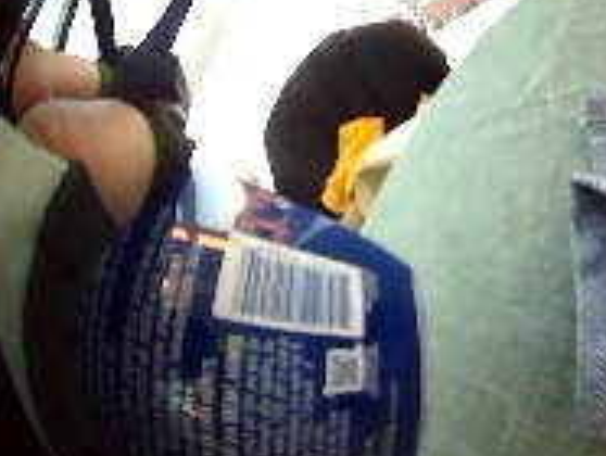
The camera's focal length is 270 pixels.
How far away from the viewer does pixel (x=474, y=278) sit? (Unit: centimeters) 11.5
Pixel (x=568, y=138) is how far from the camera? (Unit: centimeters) 7.4
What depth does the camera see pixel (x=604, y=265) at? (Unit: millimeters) 49
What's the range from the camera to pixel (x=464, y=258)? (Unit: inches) 4.9
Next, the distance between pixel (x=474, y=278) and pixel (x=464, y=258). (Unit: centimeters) 1.3
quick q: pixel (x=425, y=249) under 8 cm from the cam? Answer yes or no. no
